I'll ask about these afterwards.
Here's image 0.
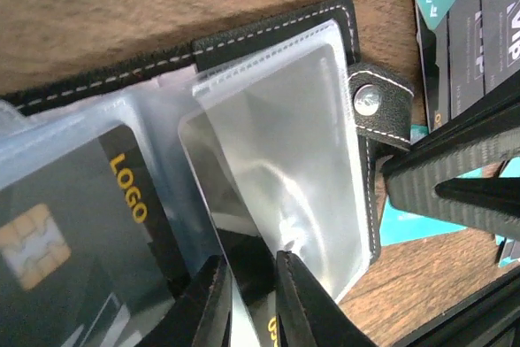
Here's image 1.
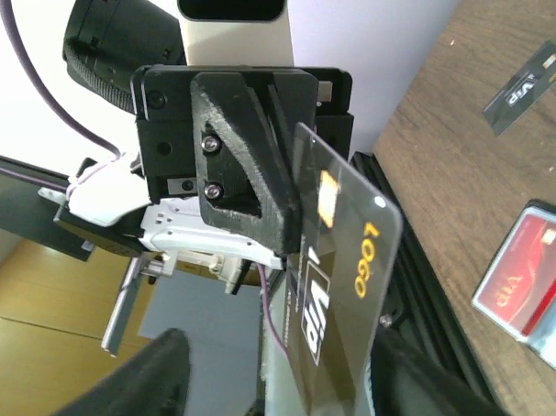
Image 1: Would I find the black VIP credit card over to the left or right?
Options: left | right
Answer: right
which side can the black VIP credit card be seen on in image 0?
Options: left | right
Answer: left
